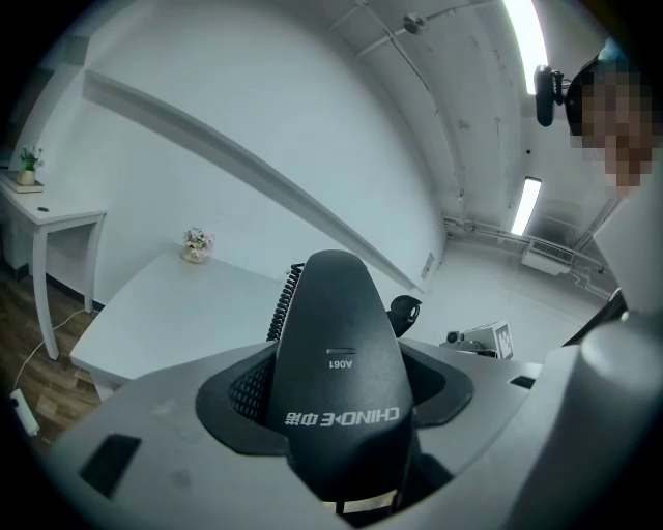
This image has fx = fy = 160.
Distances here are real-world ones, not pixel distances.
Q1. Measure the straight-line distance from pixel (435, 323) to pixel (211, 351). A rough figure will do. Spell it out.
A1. Three hundred fifty-nine centimetres.

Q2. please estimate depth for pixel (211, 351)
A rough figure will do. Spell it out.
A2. Thirty centimetres.

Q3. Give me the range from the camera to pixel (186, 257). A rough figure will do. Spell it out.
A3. Sixty-five centimetres.

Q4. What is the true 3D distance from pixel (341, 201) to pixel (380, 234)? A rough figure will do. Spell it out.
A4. Sixty-three centimetres.

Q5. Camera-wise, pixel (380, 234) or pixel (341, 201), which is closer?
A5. Pixel (341, 201).

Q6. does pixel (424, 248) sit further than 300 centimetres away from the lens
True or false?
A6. False.

